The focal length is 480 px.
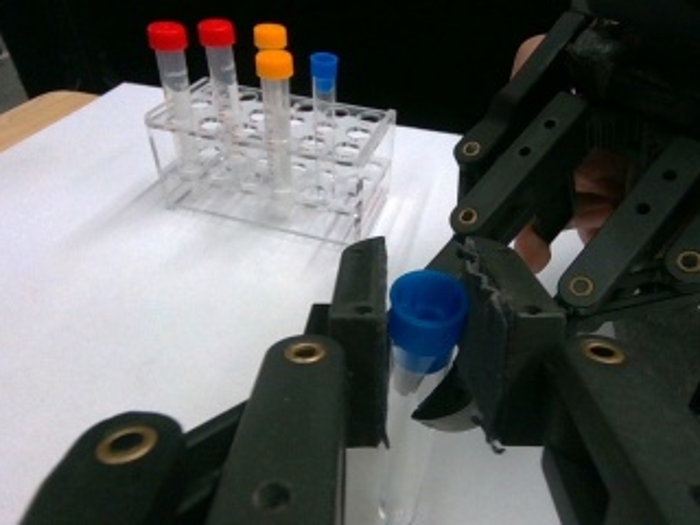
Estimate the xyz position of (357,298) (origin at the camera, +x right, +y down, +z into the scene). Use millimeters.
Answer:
(1, 6, 81)

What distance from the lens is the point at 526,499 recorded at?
0.208 m

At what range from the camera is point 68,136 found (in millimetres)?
449

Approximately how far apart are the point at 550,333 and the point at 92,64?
1.575 m

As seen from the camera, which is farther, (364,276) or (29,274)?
(29,274)

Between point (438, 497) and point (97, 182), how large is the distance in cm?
34.7

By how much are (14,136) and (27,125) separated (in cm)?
2.5

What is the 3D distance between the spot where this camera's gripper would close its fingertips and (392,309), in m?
0.015

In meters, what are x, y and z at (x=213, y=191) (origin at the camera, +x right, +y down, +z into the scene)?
(-0.107, -0.056, 0.382)

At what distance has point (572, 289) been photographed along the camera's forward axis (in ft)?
0.343

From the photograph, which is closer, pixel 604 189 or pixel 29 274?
pixel 604 189

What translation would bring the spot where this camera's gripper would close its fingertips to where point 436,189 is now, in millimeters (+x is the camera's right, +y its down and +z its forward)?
(57, -70, 287)

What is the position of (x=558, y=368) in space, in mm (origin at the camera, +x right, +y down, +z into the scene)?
(30, 15, 67)

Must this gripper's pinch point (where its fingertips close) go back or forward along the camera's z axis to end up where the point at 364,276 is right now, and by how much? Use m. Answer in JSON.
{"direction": "back", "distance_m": 0.021}

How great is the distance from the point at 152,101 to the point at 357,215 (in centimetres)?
31.8

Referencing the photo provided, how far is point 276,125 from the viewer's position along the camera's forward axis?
307 millimetres

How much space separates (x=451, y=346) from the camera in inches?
3.97

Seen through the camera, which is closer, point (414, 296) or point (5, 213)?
point (414, 296)

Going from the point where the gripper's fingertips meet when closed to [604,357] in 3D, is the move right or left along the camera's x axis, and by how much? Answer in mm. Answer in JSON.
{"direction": "right", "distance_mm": 21}

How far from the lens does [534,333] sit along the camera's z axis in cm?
7.0

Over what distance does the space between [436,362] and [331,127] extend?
0.827ft

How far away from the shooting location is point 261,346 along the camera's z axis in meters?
0.272

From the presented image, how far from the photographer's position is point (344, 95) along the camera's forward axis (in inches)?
40.51

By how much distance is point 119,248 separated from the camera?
334mm

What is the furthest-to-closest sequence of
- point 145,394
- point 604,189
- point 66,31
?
point 66,31
point 145,394
point 604,189

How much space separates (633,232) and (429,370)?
5.5 centimetres

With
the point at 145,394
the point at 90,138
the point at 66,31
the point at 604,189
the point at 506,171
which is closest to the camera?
the point at 506,171
